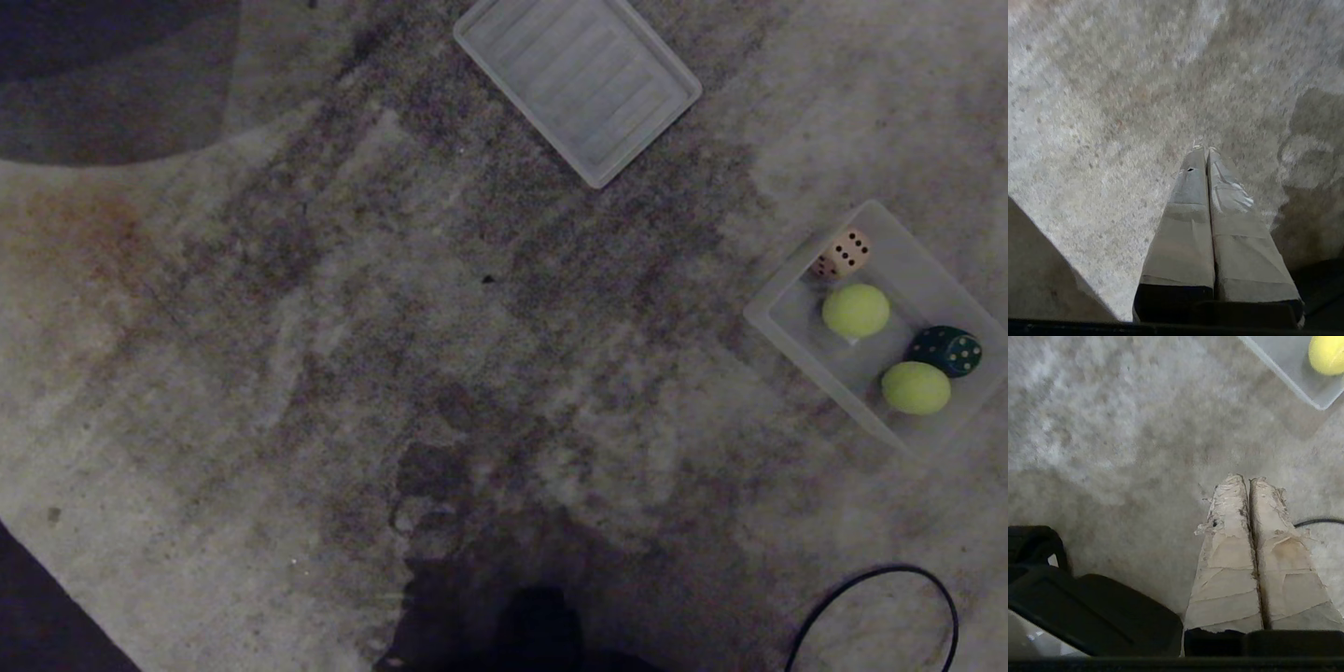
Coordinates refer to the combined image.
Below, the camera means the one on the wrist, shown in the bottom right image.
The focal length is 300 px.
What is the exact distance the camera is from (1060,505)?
1.776 ft

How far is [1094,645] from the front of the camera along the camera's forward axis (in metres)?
0.314

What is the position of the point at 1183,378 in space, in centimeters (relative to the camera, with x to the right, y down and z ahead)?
(1.3, -18.9, 45.3)

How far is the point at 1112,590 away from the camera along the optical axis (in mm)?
519

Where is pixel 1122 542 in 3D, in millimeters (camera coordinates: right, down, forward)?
(-90, 67, 537)

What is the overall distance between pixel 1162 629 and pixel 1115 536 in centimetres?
17.3

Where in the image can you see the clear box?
(1294, 378)

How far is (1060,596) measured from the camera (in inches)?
13.33

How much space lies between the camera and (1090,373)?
1.568ft

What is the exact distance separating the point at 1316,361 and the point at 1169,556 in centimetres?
37.5

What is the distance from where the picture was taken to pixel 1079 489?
528 mm

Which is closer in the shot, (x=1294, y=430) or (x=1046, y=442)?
(x=1294, y=430)

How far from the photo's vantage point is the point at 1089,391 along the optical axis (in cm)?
48.5

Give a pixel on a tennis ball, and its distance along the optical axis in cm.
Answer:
(1334, 354), 35.5 cm

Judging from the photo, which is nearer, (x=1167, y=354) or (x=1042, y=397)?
(x=1167, y=354)

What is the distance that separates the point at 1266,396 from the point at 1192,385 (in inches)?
4.45

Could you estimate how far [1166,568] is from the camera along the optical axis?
1.746ft

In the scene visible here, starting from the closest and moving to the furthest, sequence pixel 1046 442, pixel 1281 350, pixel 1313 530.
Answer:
pixel 1281 350 → pixel 1313 530 → pixel 1046 442

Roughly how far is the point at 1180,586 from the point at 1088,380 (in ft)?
1.208
